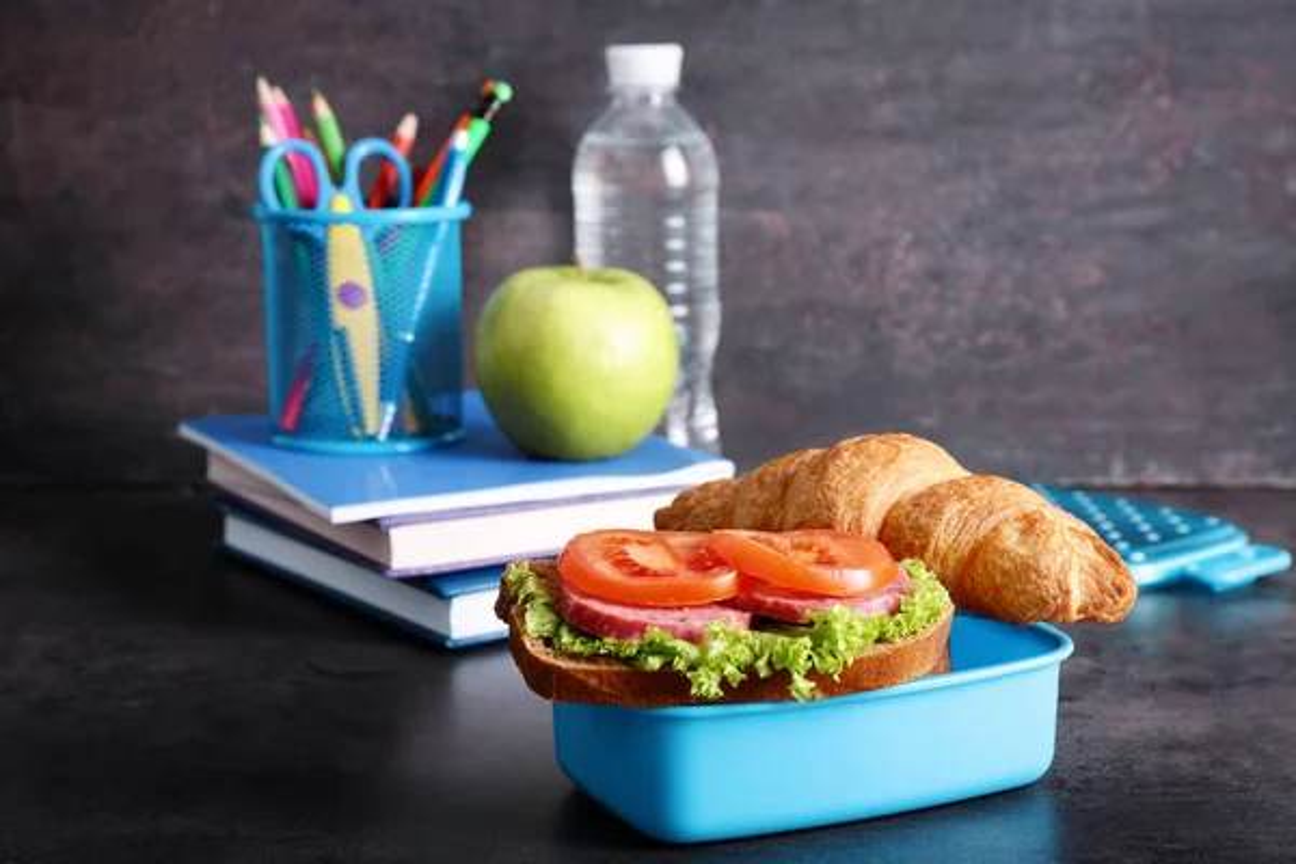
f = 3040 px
* **distance from the clear water bottle at (655, 214) to the blue notebook at (443, 469):** 14.2 inches
* **distance from point (588, 510) to the bread slice at (677, 690):** 11.4 inches
* **distance from the blue lunch box at (826, 744) to point (284, 638):** 11.8 inches
* **distance from point (281, 262) to point (625, 685):** 16.3 inches
* **the bread slice at (677, 690) depth:** 34.3 inches
* **the clear water bottle at (655, 214) distance from lens:** 59.4 inches
